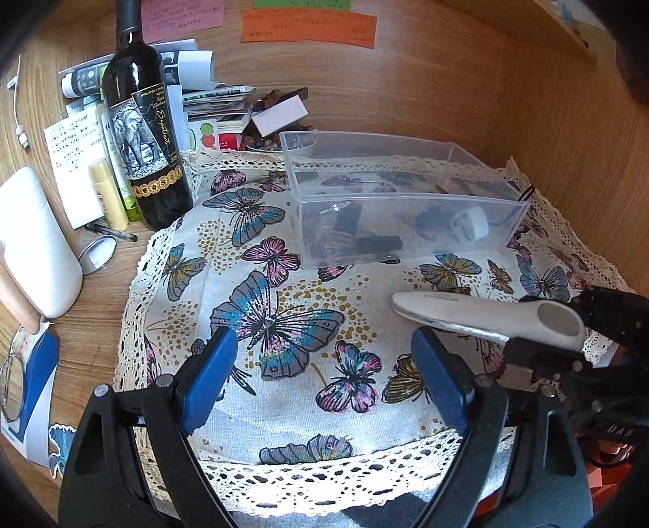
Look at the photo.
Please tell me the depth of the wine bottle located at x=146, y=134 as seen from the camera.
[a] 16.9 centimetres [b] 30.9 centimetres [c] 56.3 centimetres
[a] 16.9 centimetres
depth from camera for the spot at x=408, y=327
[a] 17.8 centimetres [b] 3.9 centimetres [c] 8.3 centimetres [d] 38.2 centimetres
[a] 17.8 centimetres
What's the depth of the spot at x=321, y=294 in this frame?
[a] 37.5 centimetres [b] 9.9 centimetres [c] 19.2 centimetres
[c] 19.2 centimetres
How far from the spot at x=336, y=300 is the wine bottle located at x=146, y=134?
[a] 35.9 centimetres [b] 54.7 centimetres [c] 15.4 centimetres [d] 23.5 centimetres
[d] 23.5 centimetres
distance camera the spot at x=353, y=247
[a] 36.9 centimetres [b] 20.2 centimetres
[b] 20.2 centimetres
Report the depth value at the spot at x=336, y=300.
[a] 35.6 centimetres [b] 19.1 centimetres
[b] 19.1 centimetres
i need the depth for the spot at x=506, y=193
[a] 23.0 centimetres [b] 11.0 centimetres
[a] 23.0 centimetres
